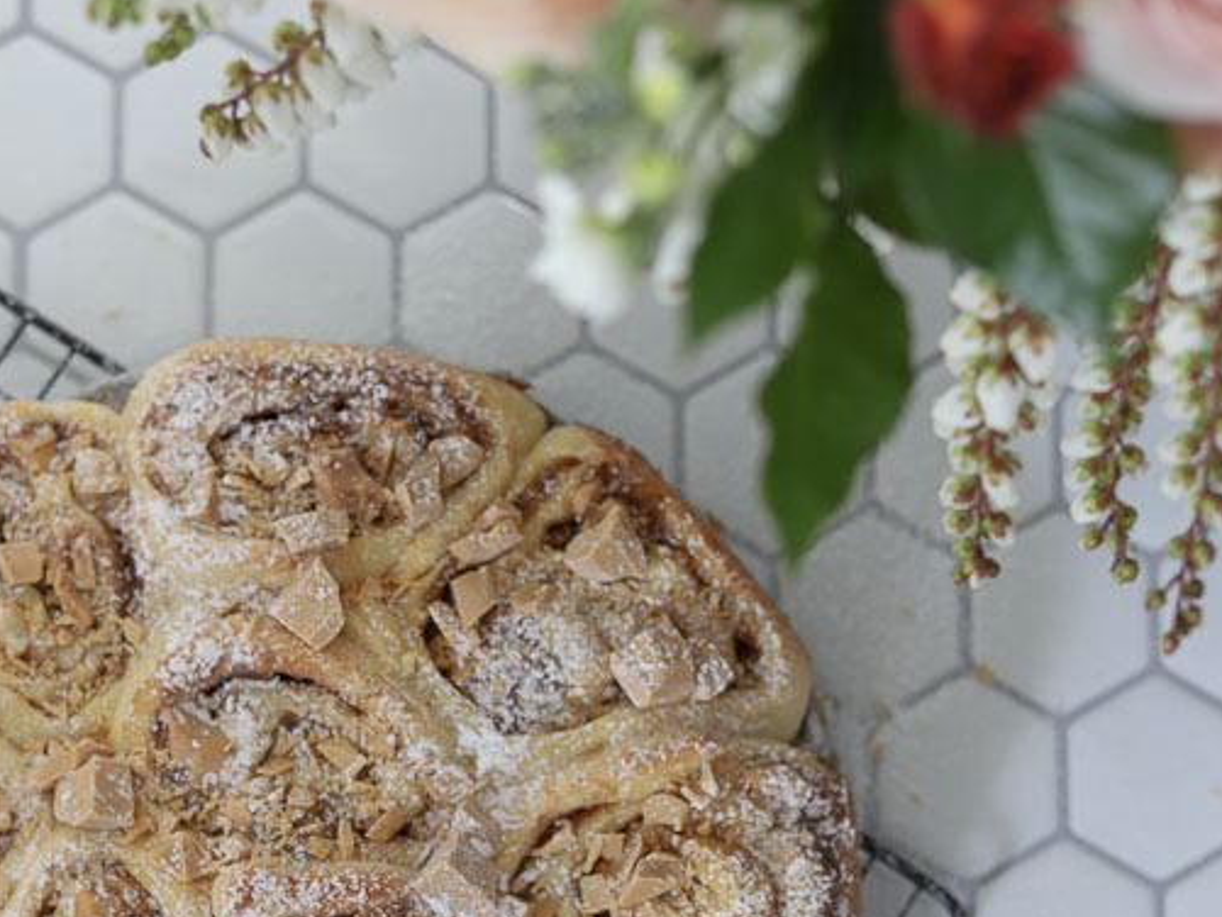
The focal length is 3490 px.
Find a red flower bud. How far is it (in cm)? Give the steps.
Position in the image: (984, 42)
Opposite edges: (898, 69), (1057, 20)
Apparent size = sqrt((1057 - 898)^2 + (69 - 20)^2) = 166 px
True size: about 2.3 cm
Depth = focal length * true size / apparent size = 3490 * 2.3 / 166 = 48.4 cm
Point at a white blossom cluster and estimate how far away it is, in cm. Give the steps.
Position in the image: (657, 152)
Opposite edges: (554, 293), (771, 6)
Apparent size = sqrt((771 - 554)^2 + (293 - 6)^2) = 360 px
True size: about 5.4 cm
Depth = focal length * true size / apparent size = 3490 * 5.4 / 360 = 52.4 cm
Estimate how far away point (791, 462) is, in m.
0.565
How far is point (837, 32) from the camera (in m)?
0.555
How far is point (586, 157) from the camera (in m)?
0.531
